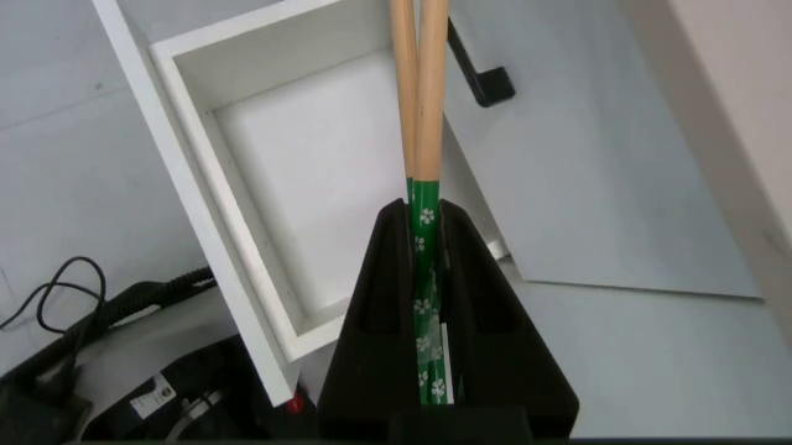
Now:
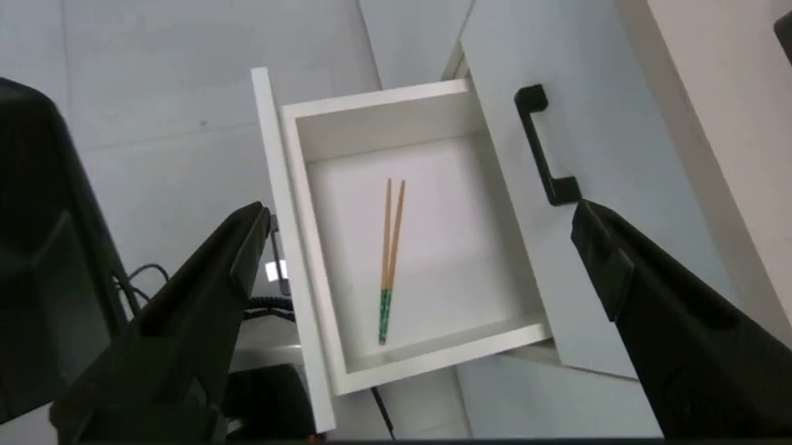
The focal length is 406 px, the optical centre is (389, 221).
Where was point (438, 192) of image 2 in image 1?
[369, 116]
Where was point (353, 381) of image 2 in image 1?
[308, 341]
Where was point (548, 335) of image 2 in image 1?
[506, 251]
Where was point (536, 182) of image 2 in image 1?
[462, 83]
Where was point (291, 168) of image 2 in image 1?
[180, 118]
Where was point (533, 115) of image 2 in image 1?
hidden
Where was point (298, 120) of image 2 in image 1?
[177, 59]
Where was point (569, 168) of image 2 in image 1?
[496, 60]
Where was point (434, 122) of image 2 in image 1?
[347, 35]
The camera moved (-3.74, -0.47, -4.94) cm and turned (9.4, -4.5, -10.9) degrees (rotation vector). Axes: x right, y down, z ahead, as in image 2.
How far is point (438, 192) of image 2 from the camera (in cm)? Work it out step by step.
Match in image 1: (369, 116)
Lens distortion: small
Corrected for the turn = (369, 116) rotated by (-9.4, 4.5, 10.9) degrees = (414, 186)
Shift in x = 414 - 438 = -24 px
Pixels from centre = 414 - 389 = 25 px
Depth = (focal length * move right - pixels from centre * move ahead) / shift = (406 * (-3.74) - 25 * (-4.94)) / (-24) = (-1518.44 - (-123.5)) / (-24) = -1394.94 / (-24) = 58.1 cm
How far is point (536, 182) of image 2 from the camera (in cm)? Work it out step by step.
Match in image 1: (462, 83)
Lens distortion: small
Corrected for the turn = (462, 83) rotated by (-9.4, 4.5, 10.9) degrees = (510, 170)
Shift in x = 510 - 536 = -26 px
Pixels from centre = 510 - 389 = 121 px
Depth = (focal length * move right - pixels from centre * move ahead) / shift = (406 * (-3.74) - 121 * (-4.94)) / (-26) = (-1518.44 - (-597.74)) / (-26) = -920.7 / (-26) = 35.4 cm
